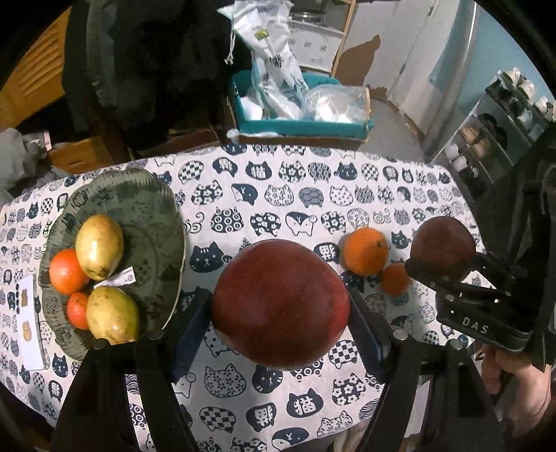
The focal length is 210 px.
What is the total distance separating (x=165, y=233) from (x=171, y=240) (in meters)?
0.015

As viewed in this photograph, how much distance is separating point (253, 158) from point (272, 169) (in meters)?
0.034

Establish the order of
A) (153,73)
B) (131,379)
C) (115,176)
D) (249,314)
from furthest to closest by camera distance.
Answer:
1. (153,73)
2. (115,176)
3. (131,379)
4. (249,314)

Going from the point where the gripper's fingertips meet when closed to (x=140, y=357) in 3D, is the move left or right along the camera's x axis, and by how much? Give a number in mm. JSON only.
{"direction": "left", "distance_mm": 49}

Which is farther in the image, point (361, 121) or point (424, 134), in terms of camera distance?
point (424, 134)

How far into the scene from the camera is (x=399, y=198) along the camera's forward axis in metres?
0.358

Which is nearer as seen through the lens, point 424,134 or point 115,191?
point 115,191

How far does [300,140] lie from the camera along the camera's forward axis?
475 millimetres

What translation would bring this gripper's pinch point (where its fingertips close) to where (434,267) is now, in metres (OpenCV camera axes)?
(0.132, -0.007, 0.010)

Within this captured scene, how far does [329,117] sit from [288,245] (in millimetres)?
488

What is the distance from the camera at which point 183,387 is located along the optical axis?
0.169 m

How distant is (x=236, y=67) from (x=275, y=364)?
2.094ft

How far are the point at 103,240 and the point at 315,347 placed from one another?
0.226 meters

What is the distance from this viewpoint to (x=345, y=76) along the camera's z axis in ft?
4.185

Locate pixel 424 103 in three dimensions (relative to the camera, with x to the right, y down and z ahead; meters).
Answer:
(1.183, -1.045, 1.154)

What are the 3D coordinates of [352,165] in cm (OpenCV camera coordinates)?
(13.3, -12.1, 34.5)

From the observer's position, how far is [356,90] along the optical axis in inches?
16.09

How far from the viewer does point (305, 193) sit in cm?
31.3

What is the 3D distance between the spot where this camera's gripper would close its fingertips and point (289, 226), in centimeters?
15.7

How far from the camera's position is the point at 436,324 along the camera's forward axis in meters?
0.246

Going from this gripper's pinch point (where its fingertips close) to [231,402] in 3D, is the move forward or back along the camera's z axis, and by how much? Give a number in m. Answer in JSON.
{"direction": "forward", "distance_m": 0.029}

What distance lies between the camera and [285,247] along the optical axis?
99 mm

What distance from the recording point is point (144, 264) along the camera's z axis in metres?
0.226

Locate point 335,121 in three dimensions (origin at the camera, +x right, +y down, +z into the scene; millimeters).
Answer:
(150, -286, 471)

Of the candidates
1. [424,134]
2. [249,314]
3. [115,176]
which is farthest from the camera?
[424,134]

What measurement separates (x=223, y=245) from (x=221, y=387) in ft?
0.505
